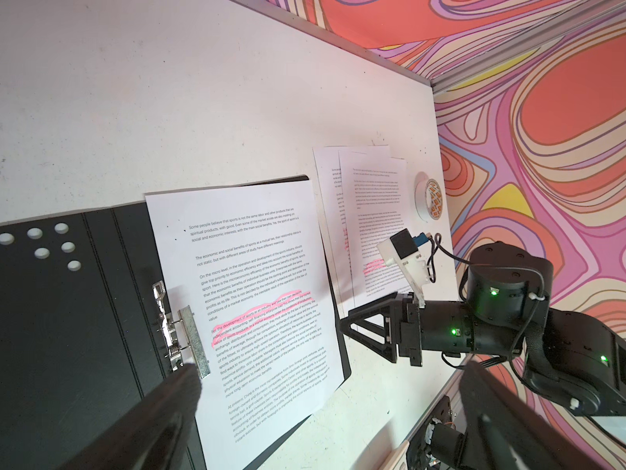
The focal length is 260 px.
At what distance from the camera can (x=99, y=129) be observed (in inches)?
9.57

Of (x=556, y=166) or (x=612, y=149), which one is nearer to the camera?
(x=612, y=149)

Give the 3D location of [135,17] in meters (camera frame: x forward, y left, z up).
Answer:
(0.265, 0.174, 0.201)

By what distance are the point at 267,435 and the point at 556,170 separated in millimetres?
755

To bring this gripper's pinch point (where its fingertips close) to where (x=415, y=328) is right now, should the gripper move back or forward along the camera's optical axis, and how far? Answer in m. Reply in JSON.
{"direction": "forward", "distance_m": 0.197}

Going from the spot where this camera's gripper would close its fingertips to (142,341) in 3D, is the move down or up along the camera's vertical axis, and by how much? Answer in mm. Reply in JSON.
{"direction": "down", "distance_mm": 43}

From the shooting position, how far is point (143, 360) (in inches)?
9.99

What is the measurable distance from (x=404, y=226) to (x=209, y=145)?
1.360ft

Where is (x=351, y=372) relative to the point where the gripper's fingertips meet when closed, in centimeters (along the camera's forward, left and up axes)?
(33.8, -6.1, -16.1)

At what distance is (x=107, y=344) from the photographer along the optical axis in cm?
23.8

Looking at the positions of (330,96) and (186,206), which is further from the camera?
(330,96)

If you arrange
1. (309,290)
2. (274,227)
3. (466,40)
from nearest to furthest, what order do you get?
(274,227) < (309,290) < (466,40)

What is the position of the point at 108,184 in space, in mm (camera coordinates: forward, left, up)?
(245, 183, 43)

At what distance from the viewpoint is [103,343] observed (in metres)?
0.237

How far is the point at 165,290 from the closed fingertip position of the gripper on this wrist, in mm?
228

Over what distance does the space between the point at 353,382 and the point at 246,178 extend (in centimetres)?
34.6

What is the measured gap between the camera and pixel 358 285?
0.451m

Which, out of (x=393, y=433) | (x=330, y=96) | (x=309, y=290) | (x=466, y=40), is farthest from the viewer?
(x=466, y=40)

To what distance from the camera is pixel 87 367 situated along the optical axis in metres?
0.229

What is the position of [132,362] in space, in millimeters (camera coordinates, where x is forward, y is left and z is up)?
(249, 163, -108)

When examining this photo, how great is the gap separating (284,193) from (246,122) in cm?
9.5

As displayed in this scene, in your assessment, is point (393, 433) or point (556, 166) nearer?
point (393, 433)

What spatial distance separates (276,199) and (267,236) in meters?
0.050

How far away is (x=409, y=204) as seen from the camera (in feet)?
1.891

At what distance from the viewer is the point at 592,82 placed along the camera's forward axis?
50.8 cm

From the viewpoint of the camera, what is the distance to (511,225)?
25.63 inches

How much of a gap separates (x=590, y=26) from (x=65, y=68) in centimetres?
86.3
